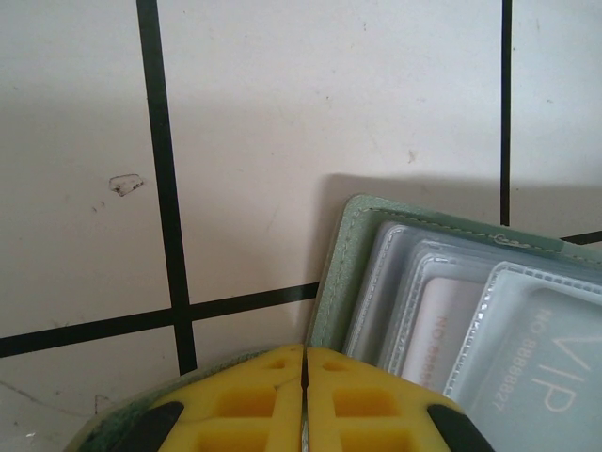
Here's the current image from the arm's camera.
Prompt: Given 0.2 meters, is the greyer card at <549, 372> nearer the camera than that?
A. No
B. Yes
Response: B

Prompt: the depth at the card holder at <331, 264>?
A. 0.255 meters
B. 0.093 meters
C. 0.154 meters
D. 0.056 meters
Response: B

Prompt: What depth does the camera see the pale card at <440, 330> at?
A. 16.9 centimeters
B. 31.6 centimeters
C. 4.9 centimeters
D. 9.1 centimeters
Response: D

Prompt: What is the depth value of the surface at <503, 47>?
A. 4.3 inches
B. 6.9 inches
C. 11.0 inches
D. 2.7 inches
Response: A

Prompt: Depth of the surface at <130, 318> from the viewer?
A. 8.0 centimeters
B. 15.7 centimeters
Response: A

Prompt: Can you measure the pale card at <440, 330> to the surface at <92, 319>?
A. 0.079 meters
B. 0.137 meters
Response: A

